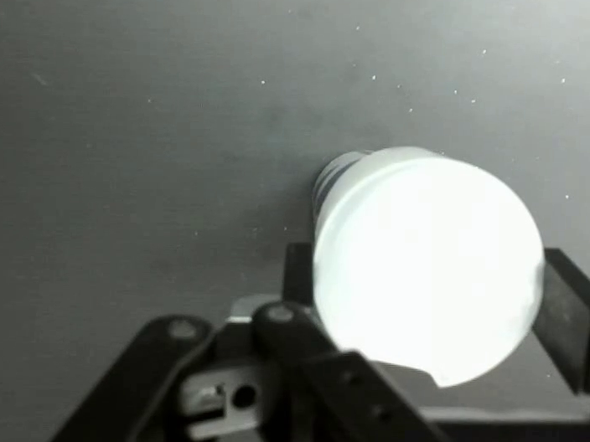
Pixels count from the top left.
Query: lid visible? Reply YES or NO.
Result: YES
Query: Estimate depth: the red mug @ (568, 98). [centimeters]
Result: not in the image
